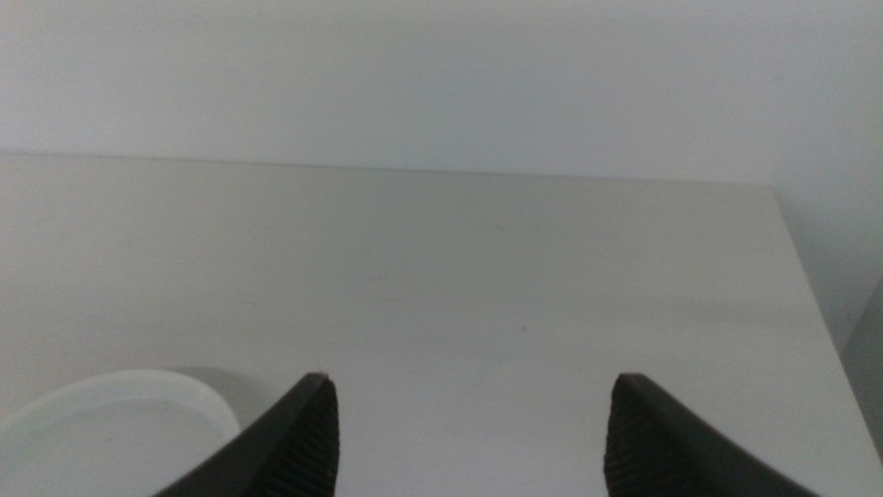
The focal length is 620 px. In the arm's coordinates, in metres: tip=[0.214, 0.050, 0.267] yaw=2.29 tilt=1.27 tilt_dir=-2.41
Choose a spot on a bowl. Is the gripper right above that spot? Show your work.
Bowl: at (112, 406)
Where the gripper would land: below the picture
Offset right in the picture ≈ -0.251 m
Offset up in the picture ≈ 0.205 m
Picture right, in the arm's axes = (cos(yaw), sin(yaw)) = (cos(2.29), sin(2.29)) = (-0.659, 0.752)
Picture up, in the arm's axes = (-sin(yaw), cos(yaw)) = (-0.752, -0.659)
Move = offset right · picture right + offset up · picture up = -0.251 · (-0.659, 0.752) + 0.205 · (-0.752, -0.659) = (0.011, -0.324) m
Target = tip + move = (0.214, 0.050) + (0.011, -0.324) = (0.225, -0.274) m
Distance to move = √(0.011² + (-0.324)²) = 0.324 m
Lined up (within 0.02 m)? 0.324 ≥ 0.02, so no
